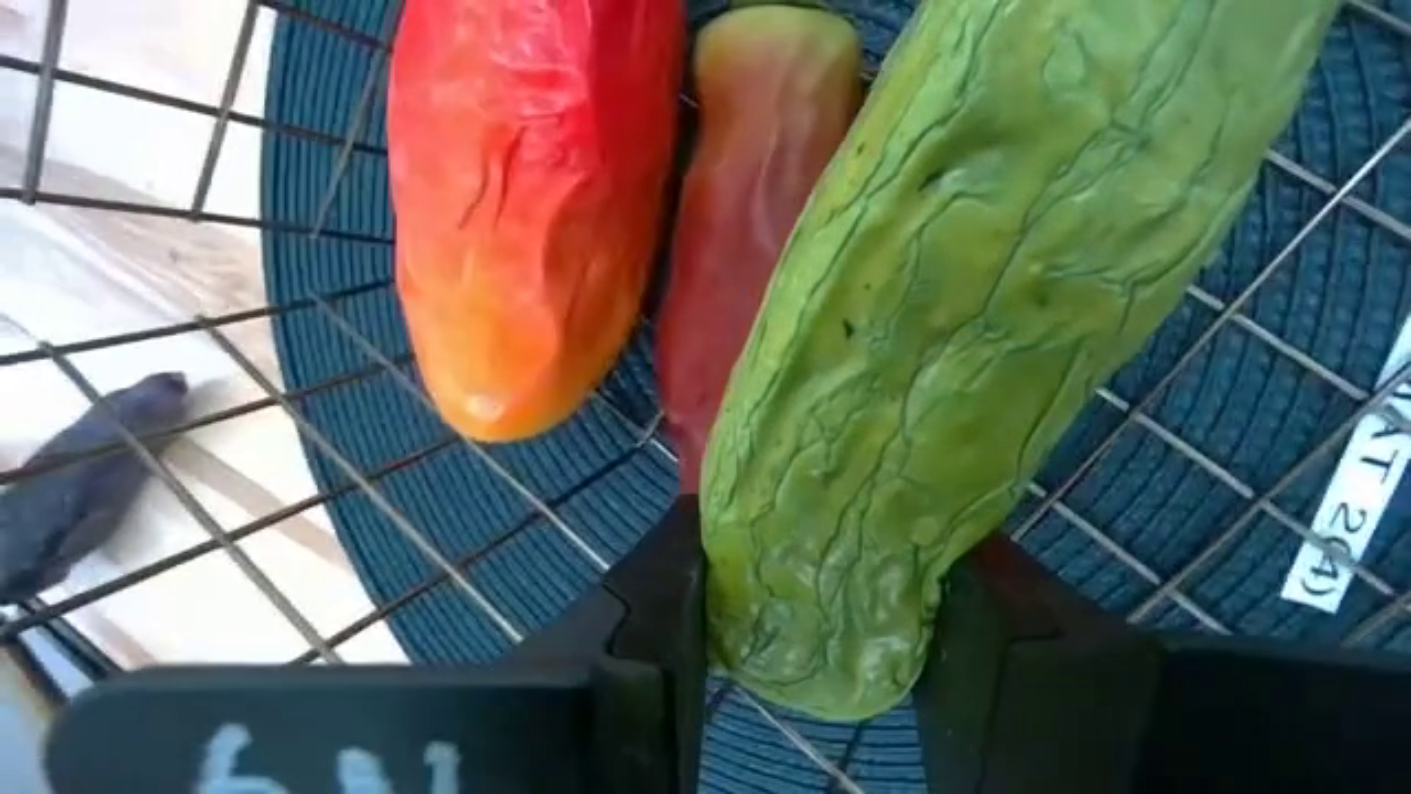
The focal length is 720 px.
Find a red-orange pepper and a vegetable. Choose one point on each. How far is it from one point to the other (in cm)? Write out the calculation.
Red-orange pepper: at (777, 65), depth ≈ 13.3 cm
Vegetable: at (1021, 210), depth ≈ 6.3 cm
Offset across the image ≈ 4.9 cm
Depth offset = 13.3 - 6.3 = 7.0 cm
Distance = sqrt(offset across the image^2 + depth offset^2) = sqrt(4.9^2 + 7.0^2) = 8.5 cm
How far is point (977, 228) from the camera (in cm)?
6.4
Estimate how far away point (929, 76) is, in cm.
6.3
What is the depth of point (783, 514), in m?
0.077
